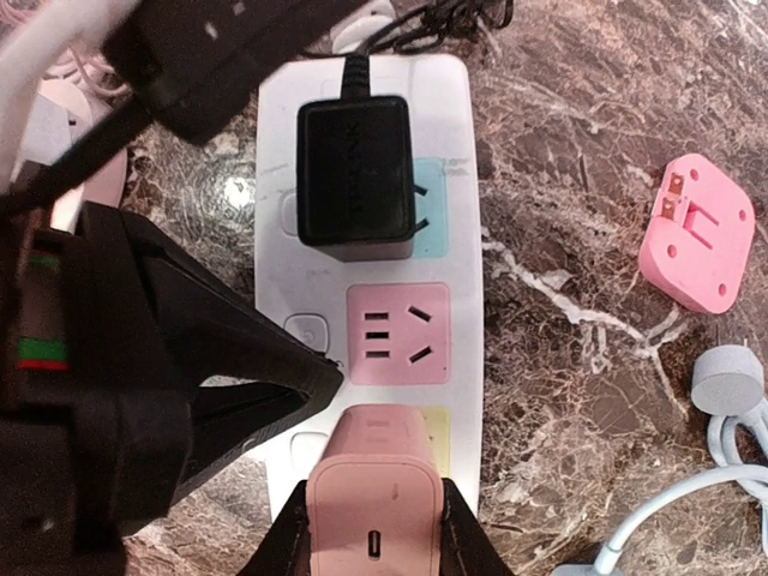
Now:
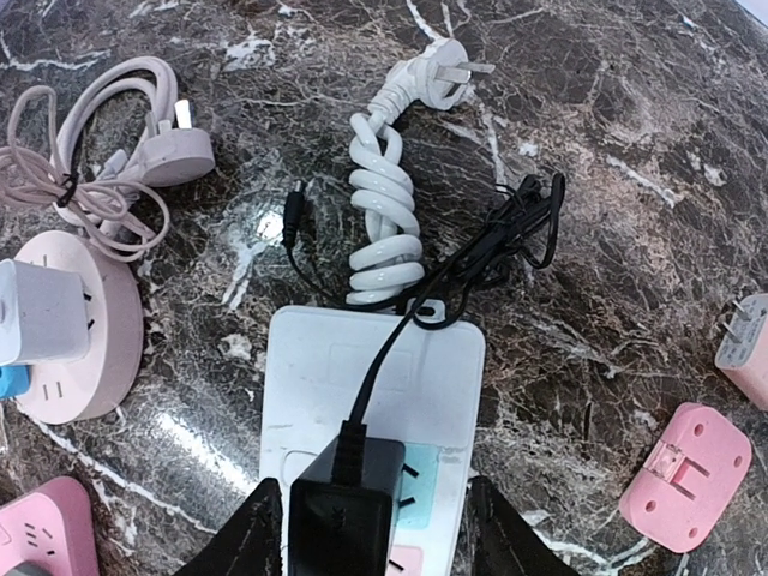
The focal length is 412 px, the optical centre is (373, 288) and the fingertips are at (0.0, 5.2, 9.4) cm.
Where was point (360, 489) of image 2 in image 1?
[373, 99]
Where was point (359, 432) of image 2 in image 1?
[363, 64]
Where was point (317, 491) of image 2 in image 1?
[328, 113]
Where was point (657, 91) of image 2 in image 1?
out of view
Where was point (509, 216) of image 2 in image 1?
out of view
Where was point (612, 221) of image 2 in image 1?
[563, 10]
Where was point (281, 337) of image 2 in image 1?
[272, 87]
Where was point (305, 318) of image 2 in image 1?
[294, 67]
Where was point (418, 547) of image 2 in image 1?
[441, 282]
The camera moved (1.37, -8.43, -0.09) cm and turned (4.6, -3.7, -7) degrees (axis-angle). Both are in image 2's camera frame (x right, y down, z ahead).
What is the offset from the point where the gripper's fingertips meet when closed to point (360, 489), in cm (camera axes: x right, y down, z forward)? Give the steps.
Same point in image 1: (373, 99)
Lens distortion: too large to triangulate
Depth by eye ~ 9.1 cm
Right of the camera ~ -0.3 cm
Down from the camera ~ 4.8 cm
Offset = (right, down, depth) - fingertips = (-0.3, 4.8, 9.1) - (0.0, 5.2, 9.4) = (-0.3, -0.4, -0.3) cm
If I closed now, would that point be between the fingertips? yes
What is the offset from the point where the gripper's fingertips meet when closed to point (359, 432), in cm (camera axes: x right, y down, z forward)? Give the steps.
Same point in image 1: (363, 64)
Lens distortion: too large to triangulate
Depth by eye ~ 9.8 cm
Right of the camera ~ -0.3 cm
Down from the camera ~ 3.6 cm
Offset = (right, down, depth) - fingertips = (-0.3, 3.6, 9.8) - (0.0, 5.2, 9.4) = (-0.3, -1.6, 0.4) cm
If I closed now, would that point be between the fingertips? maybe
